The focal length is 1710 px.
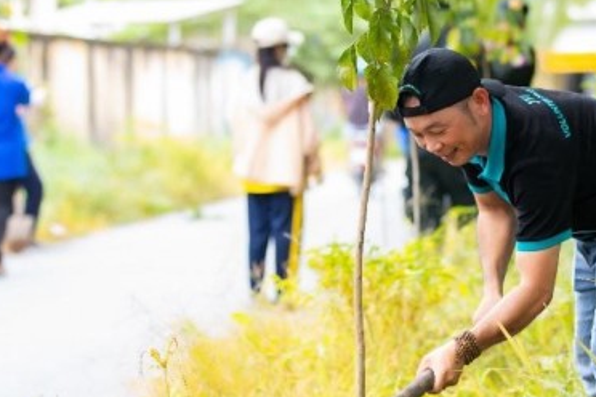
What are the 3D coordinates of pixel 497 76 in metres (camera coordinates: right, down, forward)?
(1.26, -0.77, 10.71)

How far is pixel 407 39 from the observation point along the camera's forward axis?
4650 mm

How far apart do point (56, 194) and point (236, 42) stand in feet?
83.7

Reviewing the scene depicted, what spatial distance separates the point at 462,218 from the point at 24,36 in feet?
37.1

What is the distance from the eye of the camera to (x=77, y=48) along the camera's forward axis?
80.2 ft

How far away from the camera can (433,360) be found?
4.56 m

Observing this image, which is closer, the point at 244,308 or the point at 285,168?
the point at 244,308

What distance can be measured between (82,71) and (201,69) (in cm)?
738

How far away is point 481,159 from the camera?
469 centimetres

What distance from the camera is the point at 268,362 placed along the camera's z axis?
6801 mm

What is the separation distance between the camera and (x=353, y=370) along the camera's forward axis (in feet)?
21.2

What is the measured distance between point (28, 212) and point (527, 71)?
18.4 ft

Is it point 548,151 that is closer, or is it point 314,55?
point 548,151

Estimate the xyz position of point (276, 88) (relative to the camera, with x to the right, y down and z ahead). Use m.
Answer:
(-0.14, -0.69, 10.78)

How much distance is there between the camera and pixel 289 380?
664cm

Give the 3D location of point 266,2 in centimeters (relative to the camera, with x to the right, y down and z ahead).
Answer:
(-81, -514, 4489)

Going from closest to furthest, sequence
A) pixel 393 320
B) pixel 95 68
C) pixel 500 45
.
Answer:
1. pixel 393 320
2. pixel 500 45
3. pixel 95 68

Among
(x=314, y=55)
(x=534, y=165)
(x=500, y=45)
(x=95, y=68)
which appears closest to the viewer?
(x=534, y=165)

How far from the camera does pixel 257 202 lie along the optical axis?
35.1 ft

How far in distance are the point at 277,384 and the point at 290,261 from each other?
3190mm

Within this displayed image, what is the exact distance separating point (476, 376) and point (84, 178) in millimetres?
13900

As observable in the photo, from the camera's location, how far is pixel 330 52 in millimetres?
43439

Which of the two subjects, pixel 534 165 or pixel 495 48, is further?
pixel 495 48
